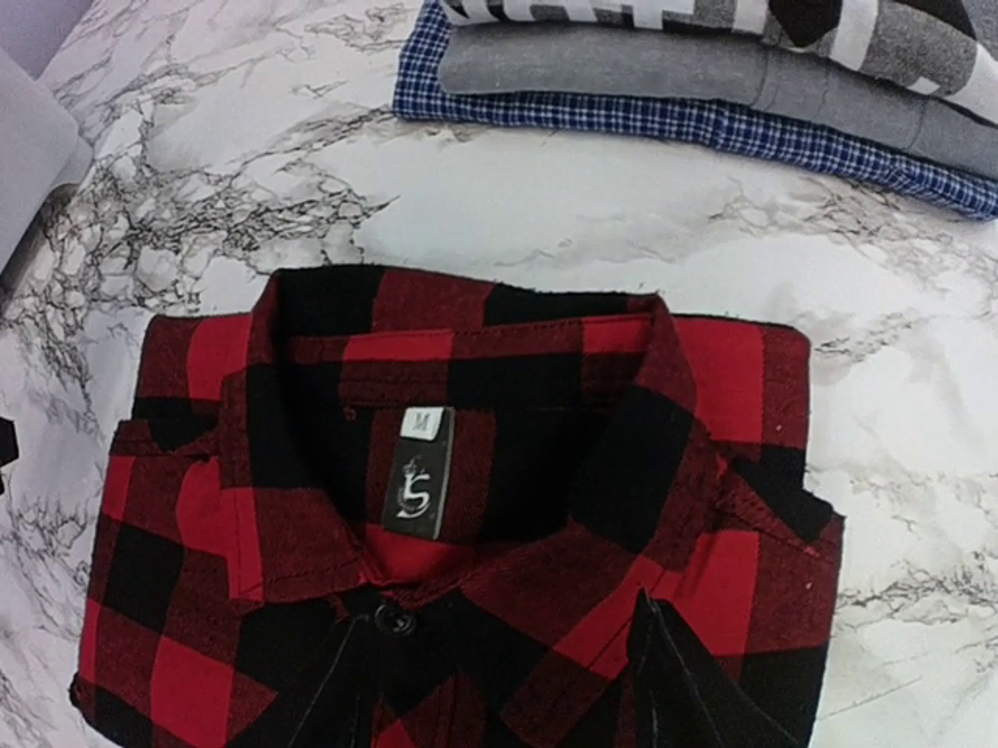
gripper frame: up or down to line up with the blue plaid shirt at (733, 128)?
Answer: Go up.
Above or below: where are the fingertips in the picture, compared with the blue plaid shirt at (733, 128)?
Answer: The fingertips appear below the blue plaid shirt at (733, 128) in the picture.
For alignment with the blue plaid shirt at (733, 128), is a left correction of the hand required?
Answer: no
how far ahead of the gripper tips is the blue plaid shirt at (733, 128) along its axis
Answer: It's 14.1 centimetres.
